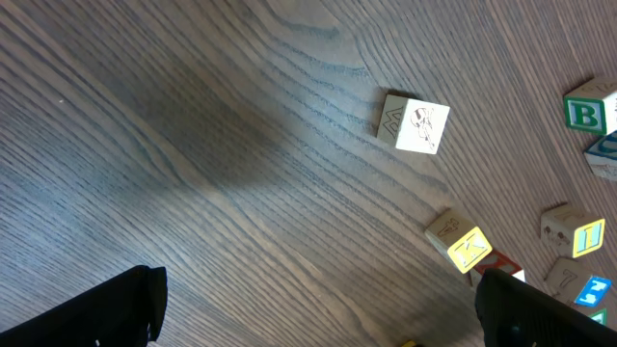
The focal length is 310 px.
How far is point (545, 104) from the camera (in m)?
0.24
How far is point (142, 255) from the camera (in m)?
0.21
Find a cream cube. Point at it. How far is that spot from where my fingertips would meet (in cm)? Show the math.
Where the fingertips would meet: at (306, 284), depth ≈ 9.5 cm
Cream cube: at (412, 124), depth ≈ 19.0 cm
Forward = object depth - fingertip depth = 19.0 - 9.5 = 9.5 cm
Right of the fingertips ≈ 6.3 cm
Down from the fingertips ≈ -6.4 cm
Distance = √(forward² + right² + down²) = √(9.5² + 6.3² + (-6.4)²) = 13.1 cm
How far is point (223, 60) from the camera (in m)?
0.18
